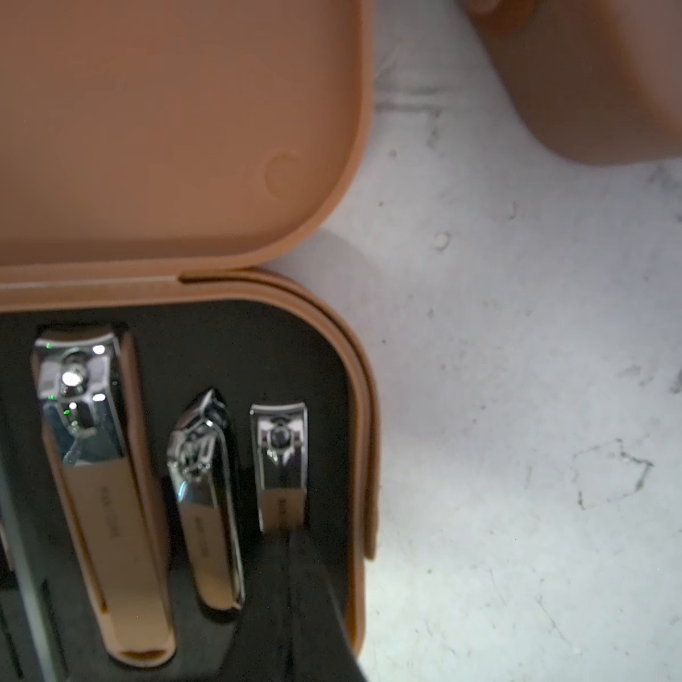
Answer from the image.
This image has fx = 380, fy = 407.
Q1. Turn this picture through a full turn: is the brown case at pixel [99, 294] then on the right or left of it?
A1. Left

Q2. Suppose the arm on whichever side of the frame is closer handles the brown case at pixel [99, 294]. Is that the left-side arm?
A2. Yes

